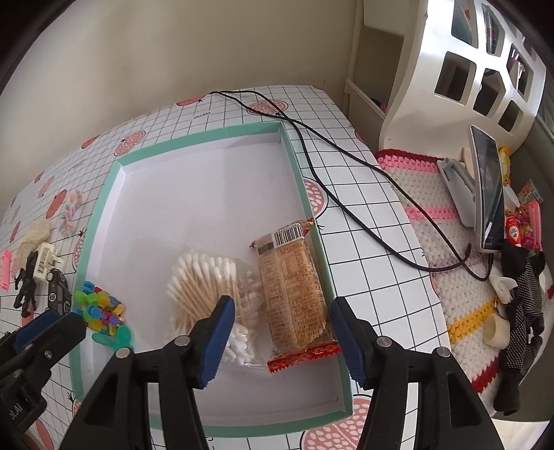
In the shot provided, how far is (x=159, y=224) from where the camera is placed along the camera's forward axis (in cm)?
19.1

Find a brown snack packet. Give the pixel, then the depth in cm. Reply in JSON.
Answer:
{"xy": [293, 290], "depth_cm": 12.7}

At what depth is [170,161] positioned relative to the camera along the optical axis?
0.235 m

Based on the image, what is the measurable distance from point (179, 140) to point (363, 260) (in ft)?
0.813

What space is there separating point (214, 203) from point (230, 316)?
129 mm

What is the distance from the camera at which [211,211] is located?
0.647 ft

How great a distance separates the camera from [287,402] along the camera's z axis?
12.1 cm

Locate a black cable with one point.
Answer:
(332, 194)

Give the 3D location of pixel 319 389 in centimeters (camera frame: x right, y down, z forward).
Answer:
(2.8, 10.3, 12.5)

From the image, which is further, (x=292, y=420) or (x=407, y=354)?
(x=292, y=420)

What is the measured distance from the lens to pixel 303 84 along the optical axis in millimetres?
401

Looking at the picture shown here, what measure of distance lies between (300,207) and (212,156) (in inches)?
5.30

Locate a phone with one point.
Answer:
(490,194)

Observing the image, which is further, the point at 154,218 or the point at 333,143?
the point at 333,143

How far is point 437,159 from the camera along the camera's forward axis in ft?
0.795

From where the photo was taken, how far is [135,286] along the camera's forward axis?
0.525 feet

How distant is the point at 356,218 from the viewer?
0.630 ft

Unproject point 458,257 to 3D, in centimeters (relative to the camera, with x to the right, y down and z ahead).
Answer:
(19.6, 1.4, 17.4)

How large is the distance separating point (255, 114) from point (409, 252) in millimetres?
293

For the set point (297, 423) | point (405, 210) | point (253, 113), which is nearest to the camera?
point (297, 423)
